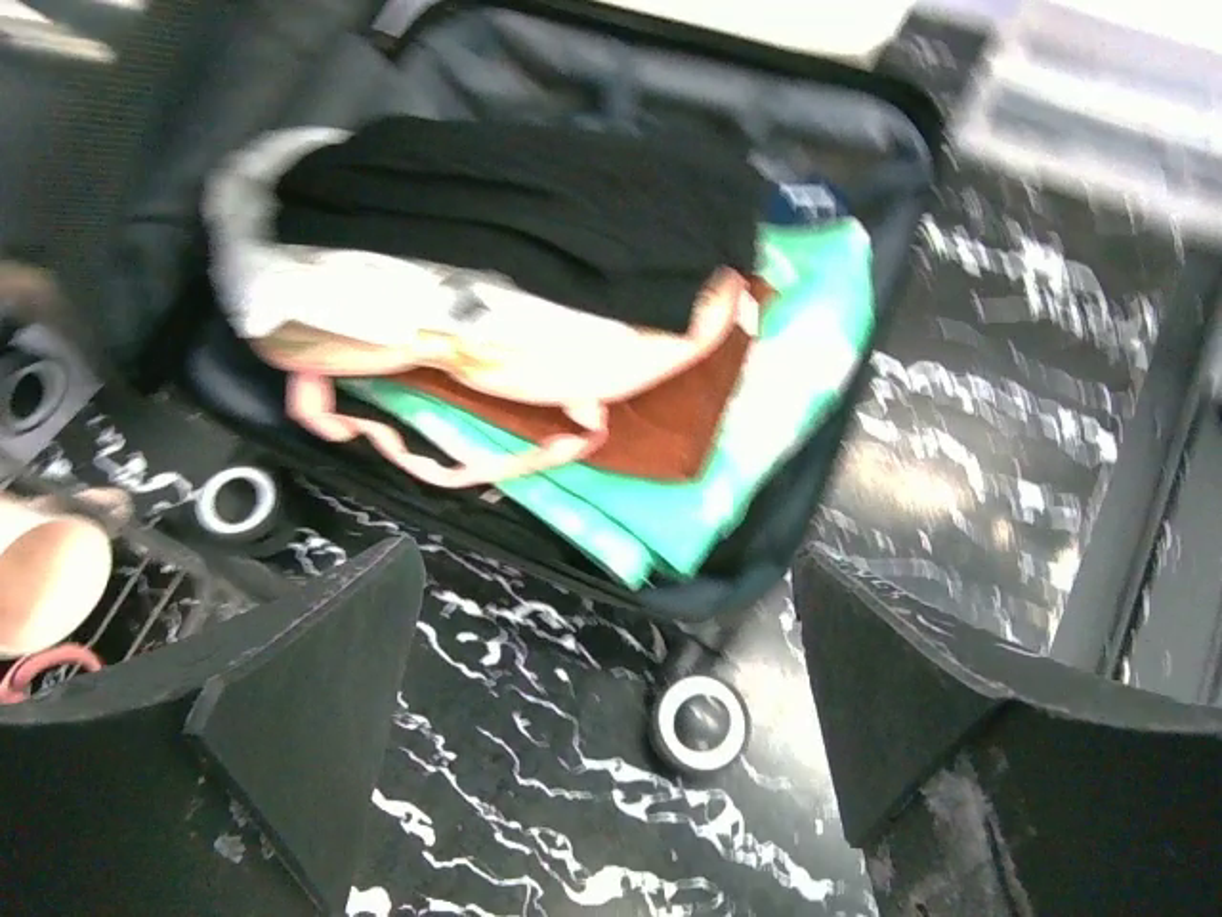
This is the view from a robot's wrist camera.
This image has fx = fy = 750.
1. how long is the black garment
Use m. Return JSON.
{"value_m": 0.274}
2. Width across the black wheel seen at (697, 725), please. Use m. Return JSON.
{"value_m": 0.054}
